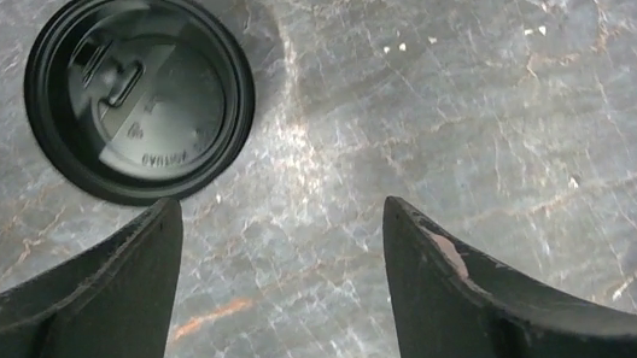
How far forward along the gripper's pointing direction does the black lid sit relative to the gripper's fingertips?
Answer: 0.081 metres
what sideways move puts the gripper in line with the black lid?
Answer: Left by 0.061 metres
